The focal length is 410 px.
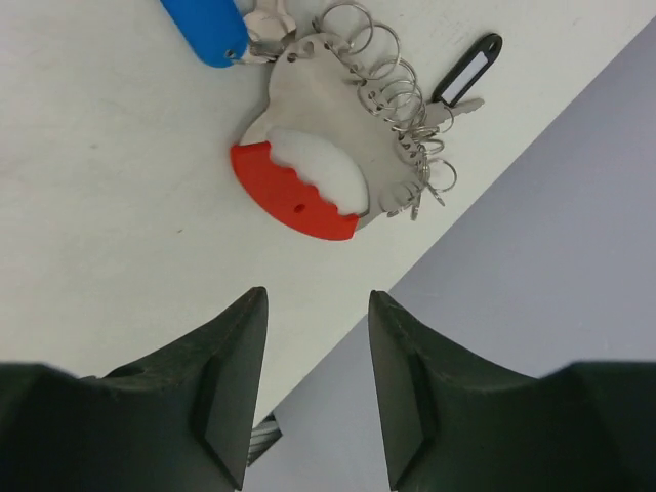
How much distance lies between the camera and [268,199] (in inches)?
8.81

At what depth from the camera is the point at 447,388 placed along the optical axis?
58 mm

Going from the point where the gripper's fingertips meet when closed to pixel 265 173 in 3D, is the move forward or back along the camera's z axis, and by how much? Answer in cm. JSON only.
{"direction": "forward", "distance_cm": 5.9}

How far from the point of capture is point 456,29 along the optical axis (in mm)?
201

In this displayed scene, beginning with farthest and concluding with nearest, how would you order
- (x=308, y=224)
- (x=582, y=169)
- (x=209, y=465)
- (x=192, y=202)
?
(x=582, y=169) → (x=308, y=224) → (x=192, y=202) → (x=209, y=465)

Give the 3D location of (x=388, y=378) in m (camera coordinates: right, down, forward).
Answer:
(0.016, 0.034, 0.104)

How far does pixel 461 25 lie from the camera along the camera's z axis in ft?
0.659

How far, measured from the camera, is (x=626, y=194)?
29.9 centimetres

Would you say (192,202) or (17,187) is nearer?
(17,187)

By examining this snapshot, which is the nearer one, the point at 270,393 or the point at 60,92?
the point at 60,92

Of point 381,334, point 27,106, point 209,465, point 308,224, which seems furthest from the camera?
point 308,224

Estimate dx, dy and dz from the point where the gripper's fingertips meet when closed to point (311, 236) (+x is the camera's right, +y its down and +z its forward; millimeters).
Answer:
(-7, -24, 122)

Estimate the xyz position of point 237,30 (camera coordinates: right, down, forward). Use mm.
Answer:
(-33, -79, 148)

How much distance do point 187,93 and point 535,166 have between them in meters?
0.297

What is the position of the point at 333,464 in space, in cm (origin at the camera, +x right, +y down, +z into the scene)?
(0.9, 25.6, 46.6)

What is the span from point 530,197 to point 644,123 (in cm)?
9.2

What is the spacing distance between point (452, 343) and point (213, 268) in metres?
0.186

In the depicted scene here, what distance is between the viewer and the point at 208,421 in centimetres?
7.3

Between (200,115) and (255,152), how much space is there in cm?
3.3

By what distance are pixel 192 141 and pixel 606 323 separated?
0.312m

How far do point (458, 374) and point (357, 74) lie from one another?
6.45 inches

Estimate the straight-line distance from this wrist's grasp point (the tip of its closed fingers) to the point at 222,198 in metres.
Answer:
0.092

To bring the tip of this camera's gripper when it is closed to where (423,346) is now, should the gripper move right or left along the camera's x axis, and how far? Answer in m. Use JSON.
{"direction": "right", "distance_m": 0.024}

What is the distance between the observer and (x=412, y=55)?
201mm

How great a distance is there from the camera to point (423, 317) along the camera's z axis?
401mm

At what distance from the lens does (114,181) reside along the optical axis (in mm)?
177

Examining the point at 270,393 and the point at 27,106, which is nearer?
the point at 27,106
